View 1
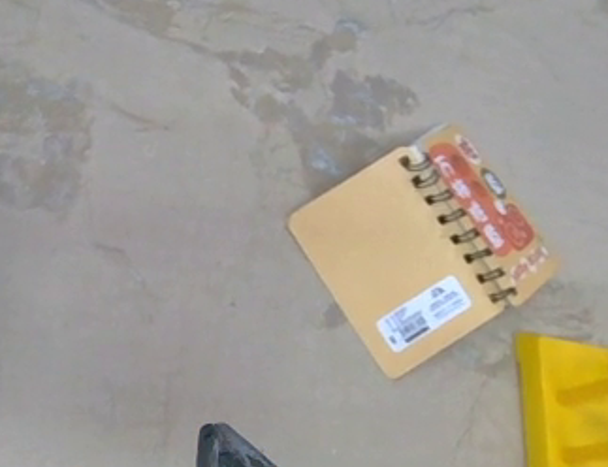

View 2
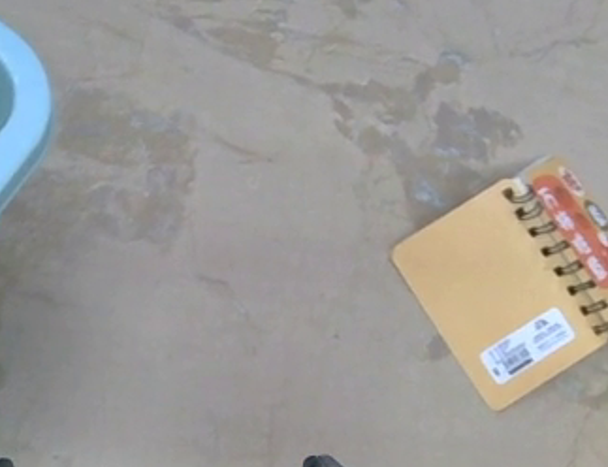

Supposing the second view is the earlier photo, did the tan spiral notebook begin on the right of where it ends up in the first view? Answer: yes
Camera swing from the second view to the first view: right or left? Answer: right
